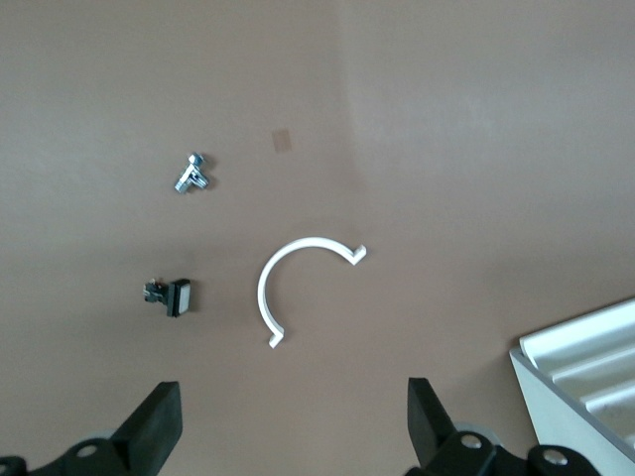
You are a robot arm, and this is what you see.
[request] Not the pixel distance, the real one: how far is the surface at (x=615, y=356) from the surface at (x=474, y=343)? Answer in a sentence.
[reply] Measured point to point, the surface at (x=615, y=356) and the surface at (x=474, y=343) are 17.7 cm apart.
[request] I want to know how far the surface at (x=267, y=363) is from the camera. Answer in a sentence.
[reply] The surface at (x=267, y=363) lies at roughly 59.0 cm from the camera.
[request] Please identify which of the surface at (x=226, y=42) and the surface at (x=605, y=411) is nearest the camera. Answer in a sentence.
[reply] Comparing the surface at (x=226, y=42) and the surface at (x=605, y=411), the smaller distance from the camera belongs to the surface at (x=605, y=411).
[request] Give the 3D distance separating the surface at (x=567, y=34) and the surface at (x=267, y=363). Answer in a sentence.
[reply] The real-world distance between the surface at (x=567, y=34) and the surface at (x=267, y=363) is approximately 63.1 cm.
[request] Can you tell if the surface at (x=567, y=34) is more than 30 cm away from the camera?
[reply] Yes.
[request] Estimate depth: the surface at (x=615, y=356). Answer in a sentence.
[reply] From where the picture was taken, the surface at (x=615, y=356) is about 51.2 cm away.
